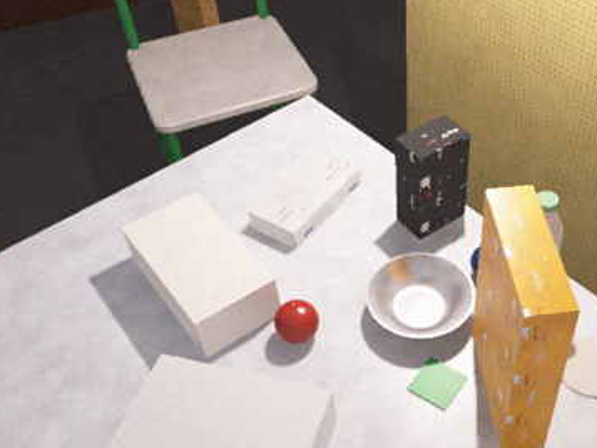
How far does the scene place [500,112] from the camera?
1.45 metres

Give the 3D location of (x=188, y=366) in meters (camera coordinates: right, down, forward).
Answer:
(-0.140, 0.185, 0.971)

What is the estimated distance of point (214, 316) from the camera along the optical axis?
1023mm

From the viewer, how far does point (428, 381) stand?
0.98 m

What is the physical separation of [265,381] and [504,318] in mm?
319

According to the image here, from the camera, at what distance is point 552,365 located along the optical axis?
766 mm

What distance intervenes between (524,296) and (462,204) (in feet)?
1.56

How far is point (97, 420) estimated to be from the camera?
1016 millimetres

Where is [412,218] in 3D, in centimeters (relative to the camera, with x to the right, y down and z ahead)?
(18.2, -0.9, 116.3)

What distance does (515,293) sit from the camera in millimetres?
731

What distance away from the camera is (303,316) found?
3.365 ft

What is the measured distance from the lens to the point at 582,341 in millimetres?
995

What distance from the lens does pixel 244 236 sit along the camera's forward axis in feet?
4.03

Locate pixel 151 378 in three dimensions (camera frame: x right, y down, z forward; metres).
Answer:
(-0.184, 0.197, 0.966)
